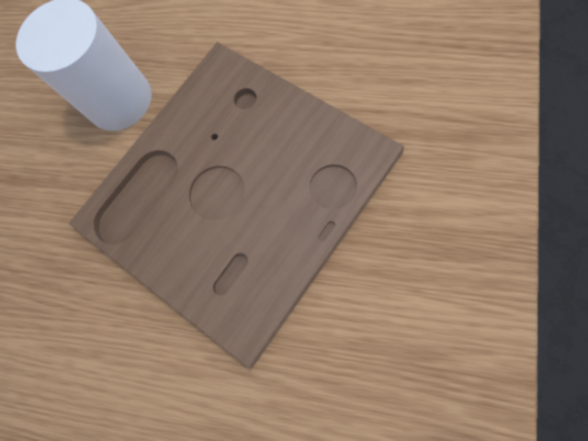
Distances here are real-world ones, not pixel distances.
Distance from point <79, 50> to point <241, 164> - 13.3 cm
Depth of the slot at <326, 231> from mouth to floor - 0.3 cm
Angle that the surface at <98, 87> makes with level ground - 90 deg
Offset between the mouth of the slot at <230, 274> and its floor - 0.5 cm
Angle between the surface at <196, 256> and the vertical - 90 deg
